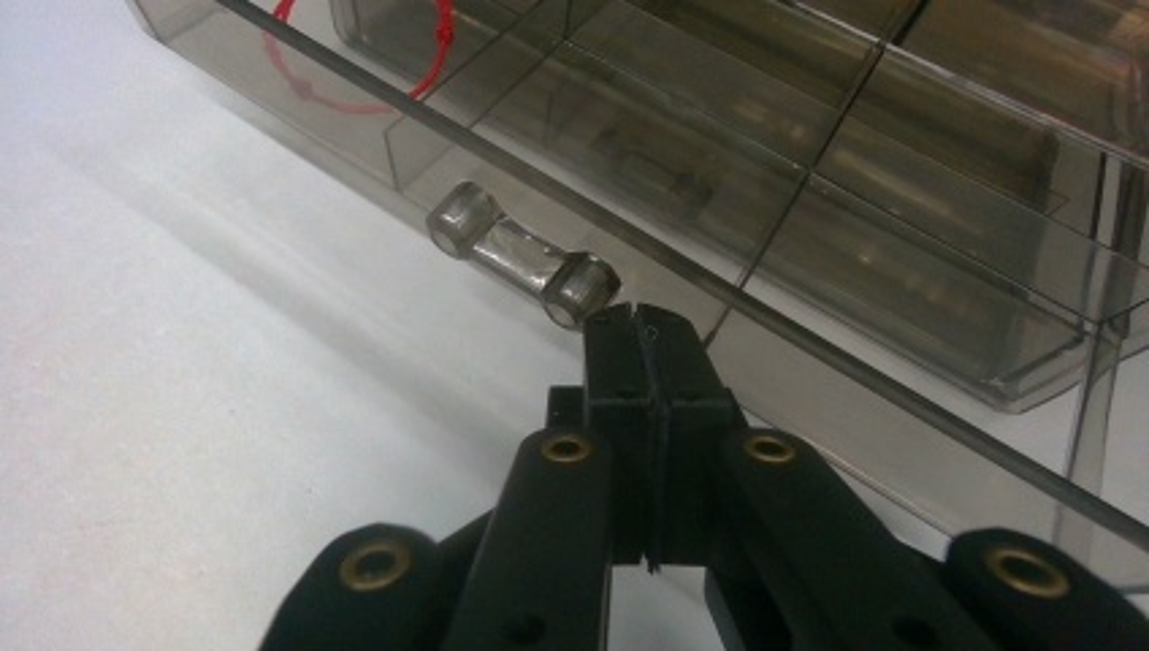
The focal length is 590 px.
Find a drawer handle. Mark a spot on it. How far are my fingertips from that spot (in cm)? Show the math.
Where the fingertips would meet: at (620, 359), depth ~ 11.2 cm
Drawer handle: at (524, 253), depth ~ 9.2 cm
Forward = object depth - fingertip depth = 9.2 - 11.2 = -2.0 cm
Right of the fingertips ~ -1.7 cm
Down from the fingertips ~ -1.8 cm
Straight-line distance = sqrt(forward**2 + right**2 + down**2) = sqrt((-2.0)**2 + (-1.7)**2 + (-1.8)**2) = 3.2 cm
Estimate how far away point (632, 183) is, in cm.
17.1
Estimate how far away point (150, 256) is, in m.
0.149
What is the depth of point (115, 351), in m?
0.136
